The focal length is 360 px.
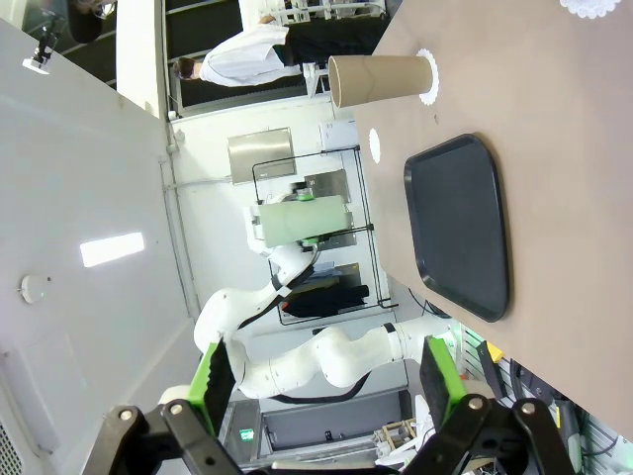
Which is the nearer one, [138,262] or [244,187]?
[138,262]

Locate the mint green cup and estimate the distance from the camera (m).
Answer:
(298, 221), 0.703 m

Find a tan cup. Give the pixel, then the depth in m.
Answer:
(381,80), 0.498 m

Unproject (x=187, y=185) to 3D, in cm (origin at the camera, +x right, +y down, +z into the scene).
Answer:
(-165.3, -75.6, 417.6)

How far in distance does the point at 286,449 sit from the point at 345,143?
4249 mm

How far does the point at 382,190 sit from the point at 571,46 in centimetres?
75.5

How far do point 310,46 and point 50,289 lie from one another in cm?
224.5

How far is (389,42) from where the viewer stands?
656mm

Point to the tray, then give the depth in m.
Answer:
(460, 228), 0.533 m

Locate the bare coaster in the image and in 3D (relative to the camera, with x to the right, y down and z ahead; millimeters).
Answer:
(375,145), at (148, -276, 948)

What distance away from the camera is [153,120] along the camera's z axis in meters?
3.739

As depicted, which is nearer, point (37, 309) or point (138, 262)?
point (37, 309)

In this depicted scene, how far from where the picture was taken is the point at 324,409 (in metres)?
4.549

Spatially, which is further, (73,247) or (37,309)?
(73,247)

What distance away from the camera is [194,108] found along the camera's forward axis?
13.416ft

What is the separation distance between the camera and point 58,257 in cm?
187.1

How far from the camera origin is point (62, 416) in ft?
5.008

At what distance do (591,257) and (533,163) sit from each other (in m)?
0.120

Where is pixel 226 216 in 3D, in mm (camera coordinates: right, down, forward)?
(-1155, -370, 4232)

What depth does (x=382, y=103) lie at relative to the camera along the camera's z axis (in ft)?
2.639

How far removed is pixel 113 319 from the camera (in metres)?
2.405
